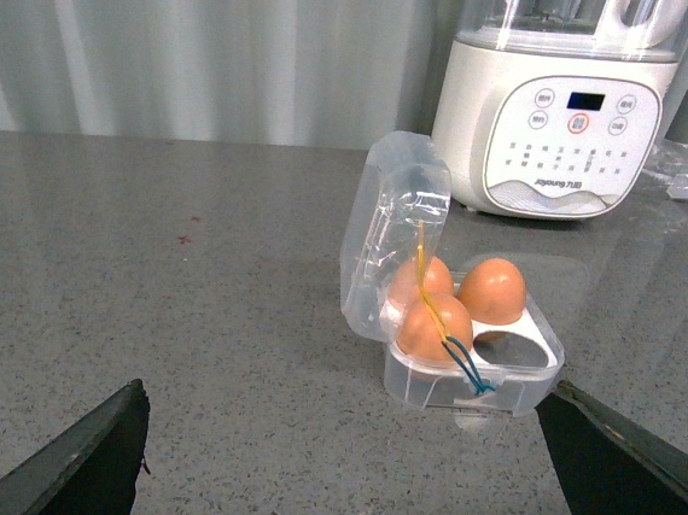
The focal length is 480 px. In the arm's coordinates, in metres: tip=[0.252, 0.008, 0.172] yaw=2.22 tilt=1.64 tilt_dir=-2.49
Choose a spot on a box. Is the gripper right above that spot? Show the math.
Box: at (427, 385)
Going straight down, the gripper lands: below the picture
Error right in the picture ≈ 0.063 m
Error up in the picture ≈ 0.132 m
Picture right, in the arm's axes = (cos(yaw), sin(yaw)) = (cos(2.22), sin(2.22)) = (-0.605, 0.797)
Picture up, in the arm's axes = (-sin(yaw), cos(yaw)) = (-0.797, -0.605)
Move = error right · picture right + error up · picture up = 0.063 · (-0.605, 0.797) + 0.132 · (-0.797, -0.605) = (-0.143, -0.030) m
New position = tip + move = (0.252, 0.008) + (-0.143, -0.030) = (0.109, -0.022) m
Length of the move = √((-0.143)² + (-0.030)²) = 0.146 m
Lined up (within 0.02 m)? 0.146 ≥ 0.02, so no
